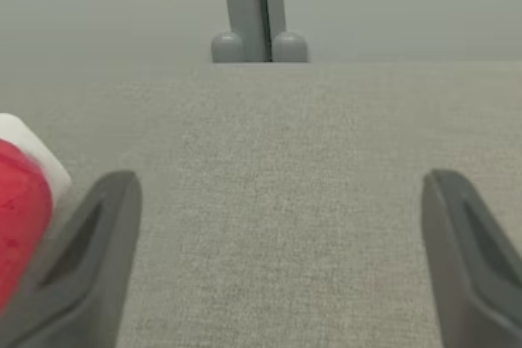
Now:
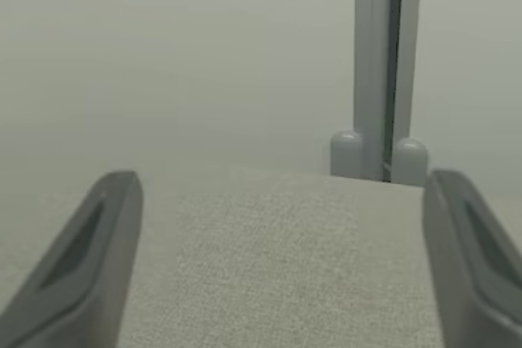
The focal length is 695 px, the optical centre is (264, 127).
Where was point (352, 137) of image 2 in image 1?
[232, 38]
